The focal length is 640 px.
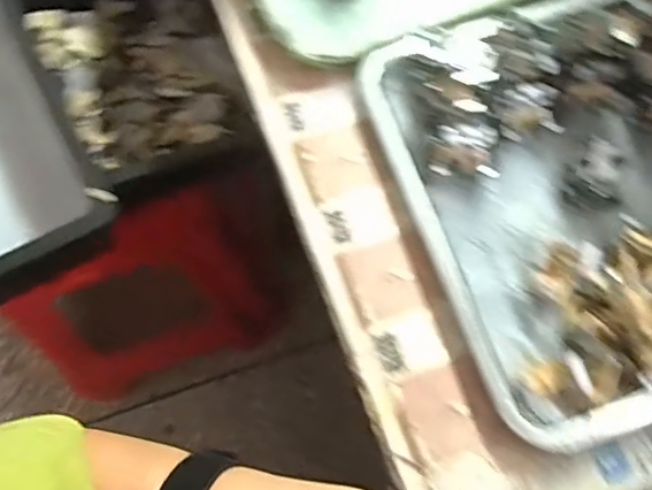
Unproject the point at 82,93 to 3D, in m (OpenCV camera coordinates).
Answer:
(-0.273, -0.171, 0.735)

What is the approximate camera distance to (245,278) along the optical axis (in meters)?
1.032

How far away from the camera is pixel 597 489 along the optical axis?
39.4 cm

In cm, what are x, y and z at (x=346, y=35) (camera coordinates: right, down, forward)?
(1.8, -16.9, 51.6)

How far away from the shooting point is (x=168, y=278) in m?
0.958

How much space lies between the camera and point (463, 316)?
41.9cm

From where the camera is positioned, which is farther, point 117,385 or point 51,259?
point 117,385

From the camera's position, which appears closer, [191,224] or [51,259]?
[51,259]

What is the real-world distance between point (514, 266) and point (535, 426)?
111 mm

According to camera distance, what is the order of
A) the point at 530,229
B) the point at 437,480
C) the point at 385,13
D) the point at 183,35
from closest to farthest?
1. the point at 437,480
2. the point at 530,229
3. the point at 385,13
4. the point at 183,35

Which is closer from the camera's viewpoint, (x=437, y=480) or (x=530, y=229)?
(x=437, y=480)

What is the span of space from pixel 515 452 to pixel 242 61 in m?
0.351

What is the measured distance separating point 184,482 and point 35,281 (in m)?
0.353

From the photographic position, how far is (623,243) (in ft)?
1.388

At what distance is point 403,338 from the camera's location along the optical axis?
16.85 inches

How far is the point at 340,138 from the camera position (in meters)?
0.482

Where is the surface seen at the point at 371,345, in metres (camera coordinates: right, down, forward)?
(0.032, 0.067, 0.427)

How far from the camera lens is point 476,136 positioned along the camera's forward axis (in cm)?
43.3

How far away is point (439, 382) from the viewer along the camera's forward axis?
1.364ft

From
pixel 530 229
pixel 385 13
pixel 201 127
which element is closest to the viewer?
pixel 530 229

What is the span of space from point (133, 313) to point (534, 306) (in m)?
0.671

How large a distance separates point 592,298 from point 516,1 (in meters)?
0.246

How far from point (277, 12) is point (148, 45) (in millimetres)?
336
